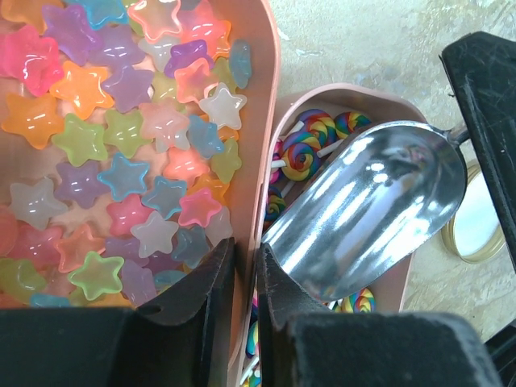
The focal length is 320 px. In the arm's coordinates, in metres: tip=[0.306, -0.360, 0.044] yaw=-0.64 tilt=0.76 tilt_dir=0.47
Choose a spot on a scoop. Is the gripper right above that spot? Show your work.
Scoop: pixel (393, 187)
Going straight down, the gripper lands at: (245, 247)
Gap right in the picture ≈ 0.062 m
Gap up in the picture ≈ 0.030 m
Picture right, in the arm's axes = (cos(yaw), sin(yaw)) = (cos(-0.64), sin(-0.64)) = (0.802, -0.597)
Picture up, in the arm's axes = (-sin(yaw), cos(yaw)) = (0.597, 0.802)
Move = gap right × picture right + gap up × picture up = 0.062 × (0.802, -0.597) + 0.030 × (0.597, 0.802) = (0.068, -0.013) m
New position = tip + move = (0.306, -0.360) + (0.068, -0.013) = (0.374, -0.373) m
Length of the move = √(0.068² + (-0.013)²) = 0.069 m
Lined up (within 0.02 m)? 0.069 ≥ 0.02, so no
